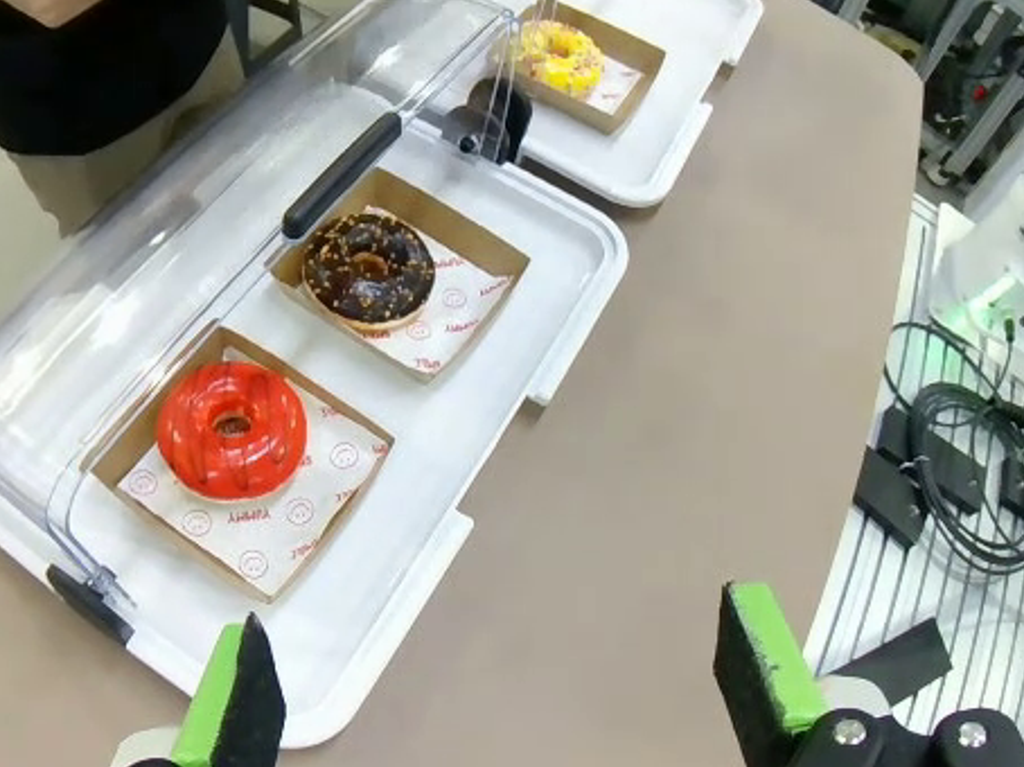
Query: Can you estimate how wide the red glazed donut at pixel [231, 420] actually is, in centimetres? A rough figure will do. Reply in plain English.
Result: The red glazed donut at pixel [231, 420] is roughly 9 centimetres across.
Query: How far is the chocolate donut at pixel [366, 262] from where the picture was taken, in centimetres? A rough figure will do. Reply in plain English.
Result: The camera's distance to the chocolate donut at pixel [366, 262] comes out to 57 centimetres.
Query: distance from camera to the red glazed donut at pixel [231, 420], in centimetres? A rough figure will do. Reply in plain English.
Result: The depth of the red glazed donut at pixel [231, 420] is 50 centimetres.
